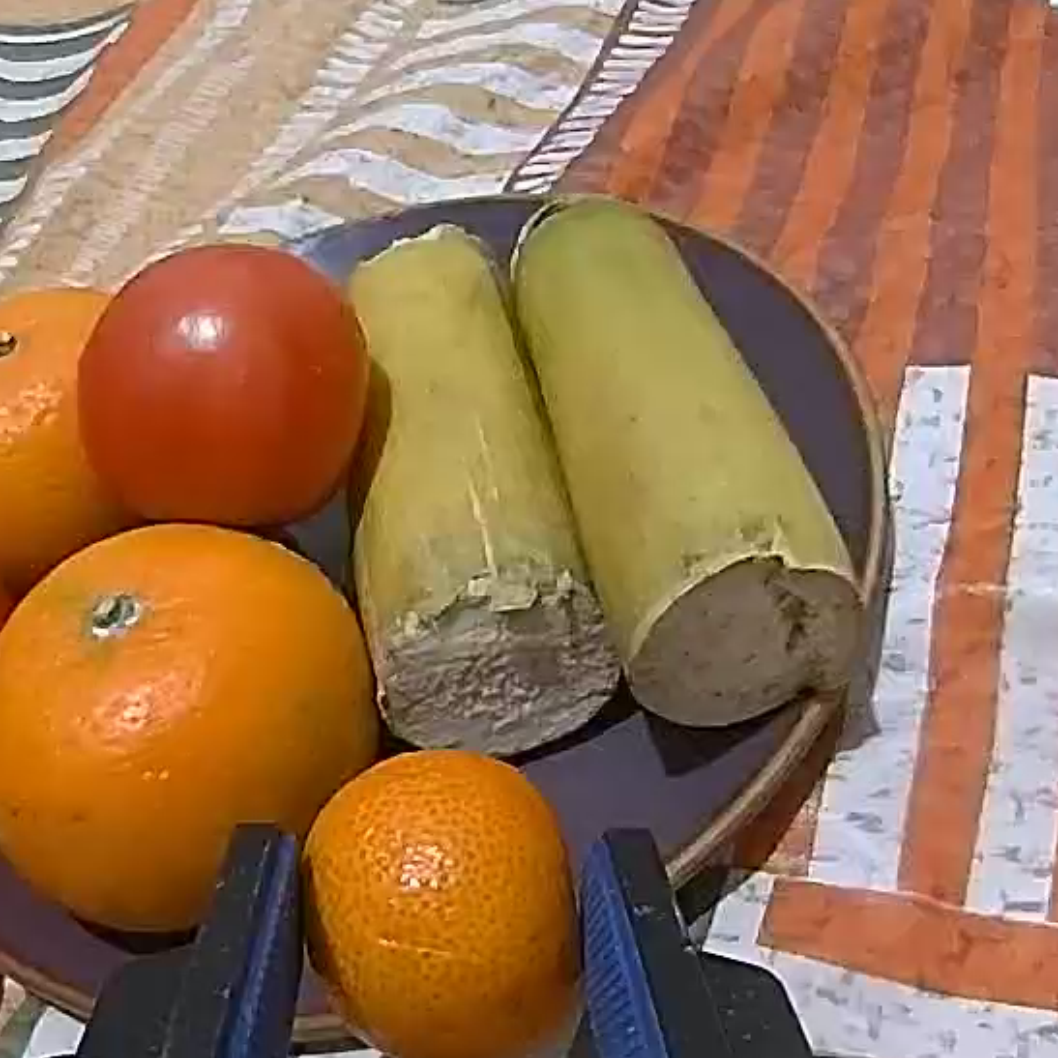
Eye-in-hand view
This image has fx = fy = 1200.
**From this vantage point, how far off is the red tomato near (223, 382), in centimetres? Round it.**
Roughly 18 cm.

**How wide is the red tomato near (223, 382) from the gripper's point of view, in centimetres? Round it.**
Roughly 5 cm.

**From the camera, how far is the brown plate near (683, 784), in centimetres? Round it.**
Roughly 17 cm.

